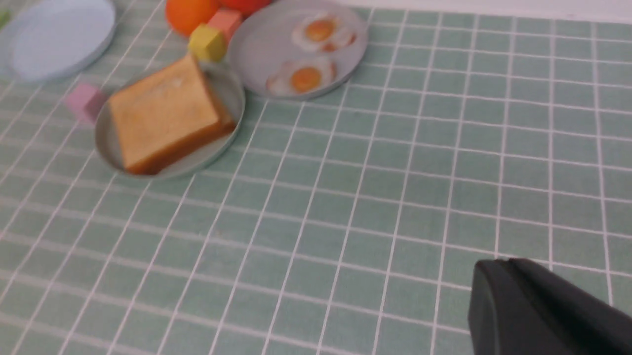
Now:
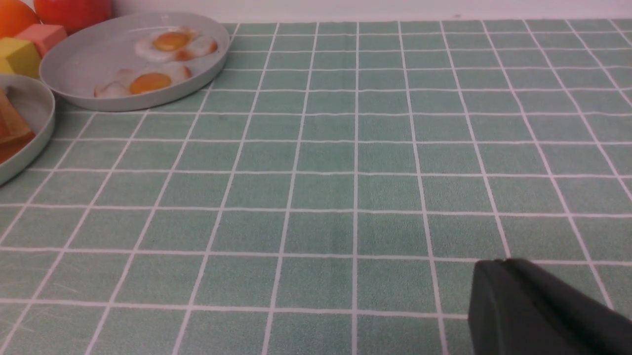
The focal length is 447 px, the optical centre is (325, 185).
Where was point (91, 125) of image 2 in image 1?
[266, 110]
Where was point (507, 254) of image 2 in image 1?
[549, 258]
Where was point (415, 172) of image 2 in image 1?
[498, 182]
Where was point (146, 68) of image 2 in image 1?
[301, 59]
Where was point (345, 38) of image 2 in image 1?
[463, 34]
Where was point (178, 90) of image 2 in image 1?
[326, 88]
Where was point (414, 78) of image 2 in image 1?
[515, 87]
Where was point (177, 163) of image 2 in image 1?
[327, 152]
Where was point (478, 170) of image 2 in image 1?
[546, 187]
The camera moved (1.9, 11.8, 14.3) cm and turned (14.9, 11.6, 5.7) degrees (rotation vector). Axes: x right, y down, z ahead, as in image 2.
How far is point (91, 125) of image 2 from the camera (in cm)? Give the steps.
Same point in image 1: (266, 110)
Lens distortion: small
Without the rotation = (266, 110) rotated by (-14.9, -11.6, -5.7) degrees = (169, 238)
Parallax in y = 238 − 125 = 113 px
Pixels from centre = 238 − 185 = 53 px
Depth = (focal length × move down − pixels from centre × move ahead) / parallax = (447 × 11.8 − 53 × 14.3) / 113 = (5274.6 − 757.9) / 113 = 4516.7 / 113 = 40.0 cm
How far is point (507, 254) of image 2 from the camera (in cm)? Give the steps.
Same point in image 1: (549, 258)
Lens distortion: small
Without the rotation = (549, 258) rotated by (-14.9, -11.6, -5.7) degrees = (468, 356)
Parallax in y = 356 − 254 = 102 px
Pixels from centre = 356 − 185 = 171 px
Depth = (focal length × move down − pixels from centre × move ahead) / parallax = (447 × 11.8 − 171 × 14.3) / 102 = (5274.6 − 2445.3) / 102 = 2829.3 / 102 = 27.7 cm
